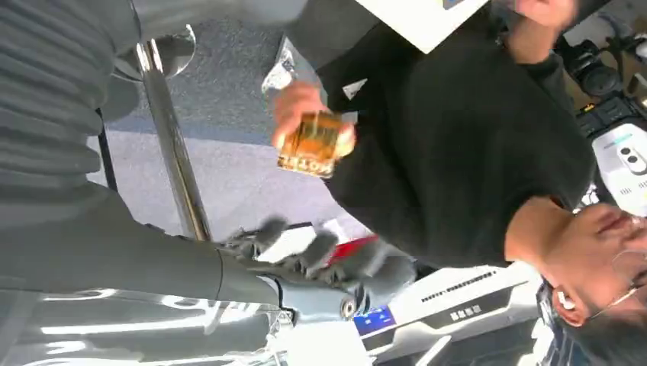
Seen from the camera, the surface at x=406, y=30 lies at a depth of 42.5 cm.
